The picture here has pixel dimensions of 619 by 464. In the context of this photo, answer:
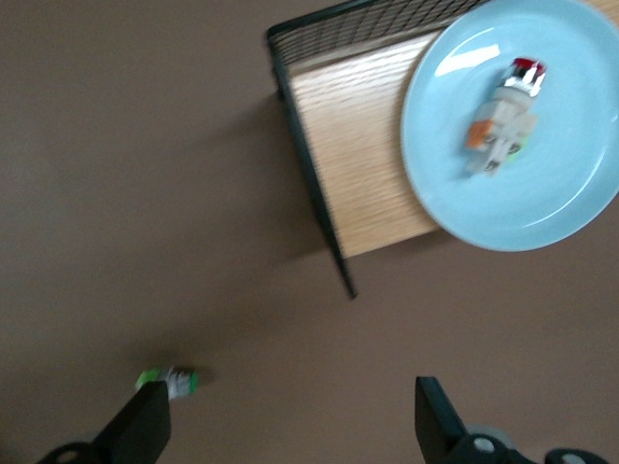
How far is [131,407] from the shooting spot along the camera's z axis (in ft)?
0.425

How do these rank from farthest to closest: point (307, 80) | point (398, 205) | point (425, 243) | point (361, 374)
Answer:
point (361, 374) > point (425, 243) > point (398, 205) > point (307, 80)

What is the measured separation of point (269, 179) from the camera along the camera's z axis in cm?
47.5

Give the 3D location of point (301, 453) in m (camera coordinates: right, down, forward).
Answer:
(-0.010, 0.298, 0.559)

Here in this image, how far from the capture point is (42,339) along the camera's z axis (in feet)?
1.648

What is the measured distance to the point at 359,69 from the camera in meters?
0.294

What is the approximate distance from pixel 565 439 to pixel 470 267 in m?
0.304

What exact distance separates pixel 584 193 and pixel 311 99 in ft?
0.702

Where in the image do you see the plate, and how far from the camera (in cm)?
[564, 199], 30.7 cm

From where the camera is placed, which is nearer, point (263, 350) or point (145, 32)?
point (145, 32)

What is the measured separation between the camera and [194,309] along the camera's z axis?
1.657 ft

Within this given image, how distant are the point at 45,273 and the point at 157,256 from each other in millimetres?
129

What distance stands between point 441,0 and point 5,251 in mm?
507

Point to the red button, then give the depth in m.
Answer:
(504,114), 0.278 m

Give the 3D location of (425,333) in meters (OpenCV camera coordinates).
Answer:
(0.149, 0.129, 0.528)

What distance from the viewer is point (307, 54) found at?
0.962ft

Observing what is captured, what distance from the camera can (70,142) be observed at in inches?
17.89

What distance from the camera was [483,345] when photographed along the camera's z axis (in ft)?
1.756

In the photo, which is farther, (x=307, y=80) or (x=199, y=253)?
(x=199, y=253)
